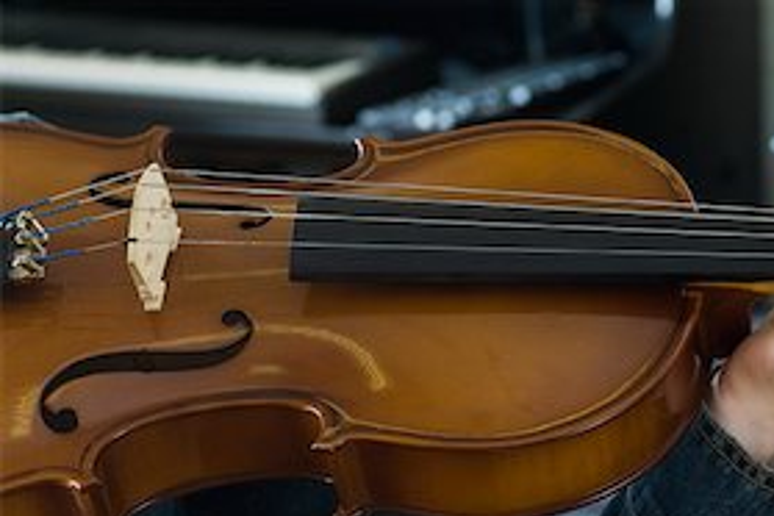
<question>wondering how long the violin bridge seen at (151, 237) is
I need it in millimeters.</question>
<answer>It comes to about 41 millimeters.</answer>
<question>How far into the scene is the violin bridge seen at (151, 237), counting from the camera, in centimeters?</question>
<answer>Around 83.2 centimeters.</answer>
